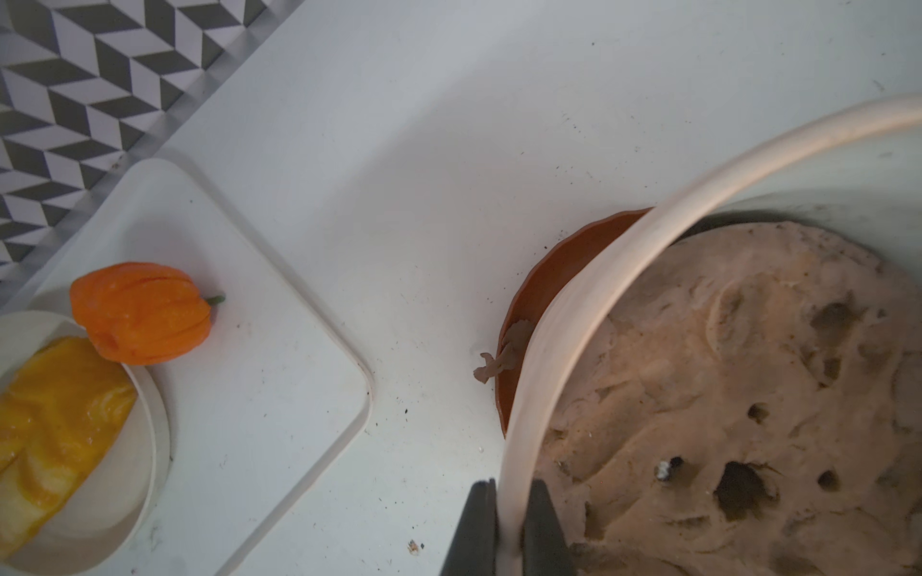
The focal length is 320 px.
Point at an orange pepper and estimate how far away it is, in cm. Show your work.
Position in the image: (139, 313)
Endpoints: (134, 262), (149, 364)
Span in pixels = sqrt((149 - 134)^2 + (364 - 262)^2) = 103 px
Actual span ≈ 6.4 cm
Depth = focal length * actual span / span in pixels = 320 * 6.4 / 103 = 19.9 cm
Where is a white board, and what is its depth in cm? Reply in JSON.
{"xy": [239, 375], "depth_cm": 24.7}
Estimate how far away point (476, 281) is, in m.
0.224
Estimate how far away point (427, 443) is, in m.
0.230
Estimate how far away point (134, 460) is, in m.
0.257
